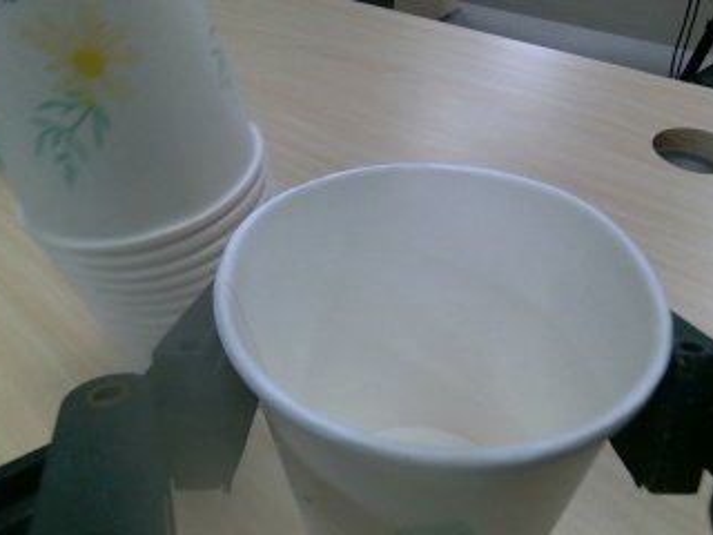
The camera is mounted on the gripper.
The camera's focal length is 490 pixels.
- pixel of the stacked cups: [110, 123]
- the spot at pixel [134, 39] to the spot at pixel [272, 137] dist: 9.4 inches
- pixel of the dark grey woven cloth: dark grey woven cloth not found
